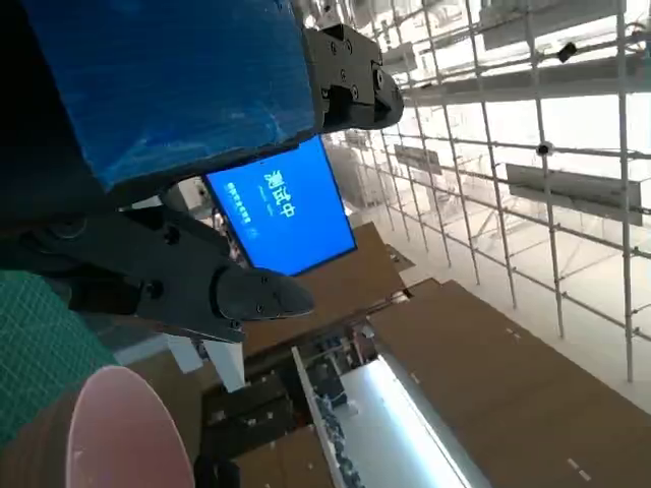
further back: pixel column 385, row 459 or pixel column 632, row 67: Pixel column 385, row 459
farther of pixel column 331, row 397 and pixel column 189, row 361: Pixel column 331, row 397
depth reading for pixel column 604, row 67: 2.37 m
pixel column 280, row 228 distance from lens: 1.21 m
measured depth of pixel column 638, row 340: 2.71 m
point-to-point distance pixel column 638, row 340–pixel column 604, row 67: 1.81 m
